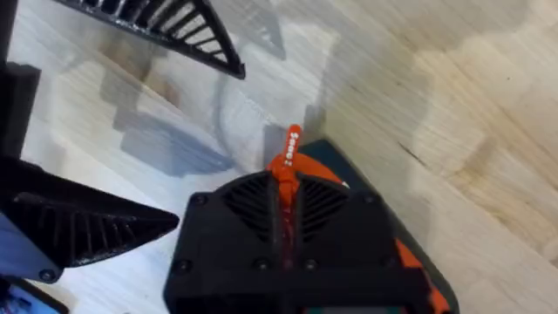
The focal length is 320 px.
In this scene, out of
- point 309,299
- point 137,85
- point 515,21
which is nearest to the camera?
point 309,299

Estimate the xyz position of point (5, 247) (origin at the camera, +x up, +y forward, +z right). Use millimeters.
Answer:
(-45, 152, -133)

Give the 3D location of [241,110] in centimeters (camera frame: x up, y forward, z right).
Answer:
(3.4, 25.9, -3.4)

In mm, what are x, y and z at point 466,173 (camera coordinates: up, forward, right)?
(-16, 251, 145)

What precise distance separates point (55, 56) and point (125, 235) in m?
0.18

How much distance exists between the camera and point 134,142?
28.2 cm

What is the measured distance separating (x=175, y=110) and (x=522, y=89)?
0.863 ft

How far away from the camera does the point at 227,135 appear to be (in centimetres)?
26.8

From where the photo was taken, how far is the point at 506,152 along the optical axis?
0.794 ft

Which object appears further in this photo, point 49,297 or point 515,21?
point 49,297

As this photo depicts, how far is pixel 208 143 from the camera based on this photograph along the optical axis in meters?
0.27

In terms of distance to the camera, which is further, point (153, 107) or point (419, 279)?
point (153, 107)

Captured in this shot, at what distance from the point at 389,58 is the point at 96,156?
0.870 feet

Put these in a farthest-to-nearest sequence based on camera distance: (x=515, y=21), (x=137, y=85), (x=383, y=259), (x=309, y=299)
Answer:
1. (x=137, y=85)
2. (x=515, y=21)
3. (x=383, y=259)
4. (x=309, y=299)

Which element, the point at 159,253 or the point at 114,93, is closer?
the point at 114,93

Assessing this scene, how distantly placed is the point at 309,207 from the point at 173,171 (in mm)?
165

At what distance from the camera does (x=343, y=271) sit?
0.11m

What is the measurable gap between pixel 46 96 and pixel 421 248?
353mm

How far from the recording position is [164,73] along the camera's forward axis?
0.26 metres

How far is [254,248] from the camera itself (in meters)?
0.14

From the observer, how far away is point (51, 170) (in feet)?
1.00

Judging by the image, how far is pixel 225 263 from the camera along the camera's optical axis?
0.421 ft

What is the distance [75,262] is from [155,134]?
0.13 meters
